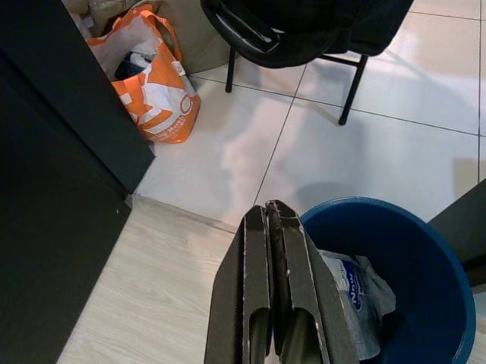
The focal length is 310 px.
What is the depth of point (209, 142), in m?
0.994
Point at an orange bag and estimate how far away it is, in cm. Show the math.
Pixel: (159, 98)
Opposite edges: (120, 97), (179, 62)
Apparent size = √((179 − 120)² + (97 − 62)²) = 69 px
Physical size ≈ 18.3 cm
Distance from the camera = focal length × physical size / apparent size = 310 × 18.3 / 69 = 82.2 cm
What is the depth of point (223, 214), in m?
0.874
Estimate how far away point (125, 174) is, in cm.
85.5
